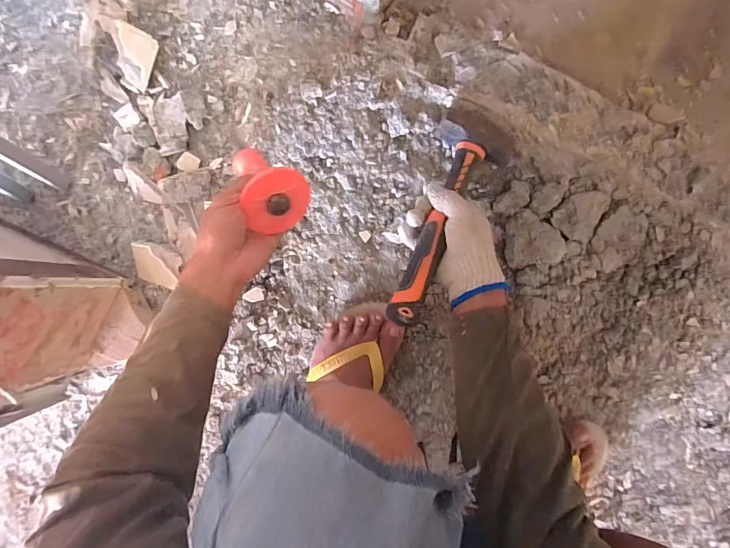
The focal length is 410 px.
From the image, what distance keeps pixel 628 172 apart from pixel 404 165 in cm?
30.1

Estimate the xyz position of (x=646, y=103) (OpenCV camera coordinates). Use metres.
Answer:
(0.383, -0.232, 0.562)

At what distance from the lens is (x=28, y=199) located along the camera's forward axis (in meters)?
0.572

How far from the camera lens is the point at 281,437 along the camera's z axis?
19.8cm

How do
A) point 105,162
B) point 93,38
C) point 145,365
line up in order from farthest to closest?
point 105,162 → point 93,38 → point 145,365

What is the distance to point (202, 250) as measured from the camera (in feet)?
1.279

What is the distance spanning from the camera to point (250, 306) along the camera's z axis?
0.599 m

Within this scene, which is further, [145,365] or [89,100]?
[89,100]

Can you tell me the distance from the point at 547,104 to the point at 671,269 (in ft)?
0.950

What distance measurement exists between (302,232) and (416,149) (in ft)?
0.637

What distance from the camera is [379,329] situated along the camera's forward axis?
577 millimetres

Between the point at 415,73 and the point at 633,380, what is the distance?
534mm

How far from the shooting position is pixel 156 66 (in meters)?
0.540

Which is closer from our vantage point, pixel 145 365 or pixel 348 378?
pixel 145 365

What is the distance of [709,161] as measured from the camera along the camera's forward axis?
22.26 inches

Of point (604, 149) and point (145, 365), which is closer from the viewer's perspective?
point (145, 365)

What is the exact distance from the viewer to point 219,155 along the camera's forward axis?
0.562 meters

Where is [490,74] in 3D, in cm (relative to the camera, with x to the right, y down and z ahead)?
(16.6, -26.3, 54.6)

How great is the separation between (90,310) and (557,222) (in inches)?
24.07

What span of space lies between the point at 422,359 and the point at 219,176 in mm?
387

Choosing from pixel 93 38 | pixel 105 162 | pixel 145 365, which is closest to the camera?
pixel 145 365

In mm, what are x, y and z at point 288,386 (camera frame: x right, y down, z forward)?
(-41, 59, 218)

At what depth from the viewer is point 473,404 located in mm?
416
